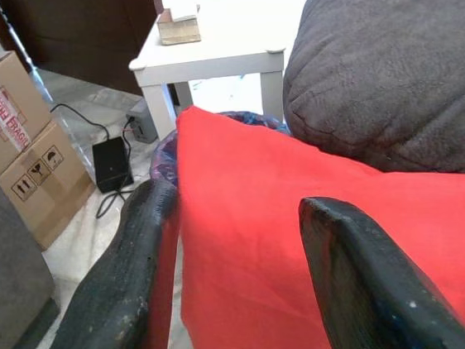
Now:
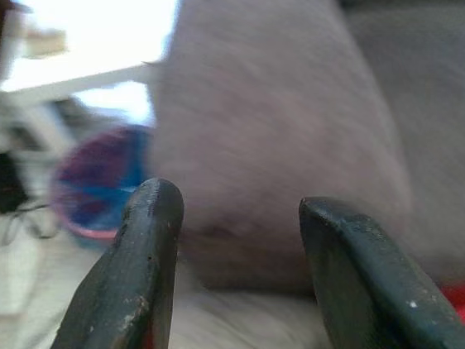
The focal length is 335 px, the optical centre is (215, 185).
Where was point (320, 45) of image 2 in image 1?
out of view
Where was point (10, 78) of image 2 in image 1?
[138, 58]
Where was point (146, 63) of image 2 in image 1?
[267, 51]
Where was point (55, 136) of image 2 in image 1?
[165, 120]
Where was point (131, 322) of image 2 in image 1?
on the gripper
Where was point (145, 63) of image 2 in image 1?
[267, 51]
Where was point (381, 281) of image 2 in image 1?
on the gripper
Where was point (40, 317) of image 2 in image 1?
hidden
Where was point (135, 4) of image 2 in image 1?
[264, 6]
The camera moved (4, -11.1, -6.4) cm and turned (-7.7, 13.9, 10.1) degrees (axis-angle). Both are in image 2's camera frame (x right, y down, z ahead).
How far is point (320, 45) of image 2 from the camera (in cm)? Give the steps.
In image 1: out of view, so can't triangulate
Depth by eye ≈ 37.8 cm
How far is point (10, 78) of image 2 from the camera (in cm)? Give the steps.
In image 1: (138, 58)
Lens distortion: small
Corrected for the turn = (138, 58) rotated by (7.7, -13.9, -10.1) degrees = (7, 13)
Disparity in y = 13 − 78 = -65 px
Pixels from centre = 13 − 185 = -172 px
Depth = (focal length × move down − pixels from centre × move ahead) ÷ disparity = (335 × (-11.1) − (-172) × (-6.4)) ÷ (-65) = (-3718.5 − 1100.8) ÷ (-65) = -4819.3 ÷ (-65) = 74.1 cm
